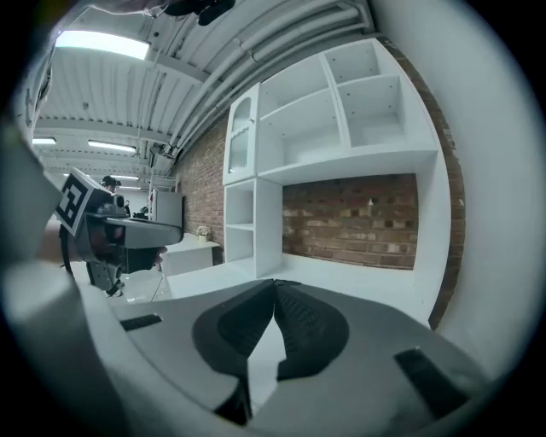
Depth-wise, which is further back, the spot at pixel (302, 248) or the spot at pixel (358, 165)? the spot at pixel (302, 248)
how much behind the spot at pixel (344, 196) is the spot at pixel (179, 251)
Roughly is fine. 40 cm
Which of these is closer to the viewer: the spot at pixel (154, 224) or the spot at pixel (235, 282)? the spot at pixel (154, 224)
Distance, the spot at pixel (302, 248) to the spot at pixel (179, 251)? Roughly is fine. 110 cm
Quick one: depth of the spot at pixel (201, 111)? Roughly is fine. 139 cm
How much is the distance from the spot at pixel (358, 165) to the spot at pixel (344, 196)? Roughly is fine. 26 cm
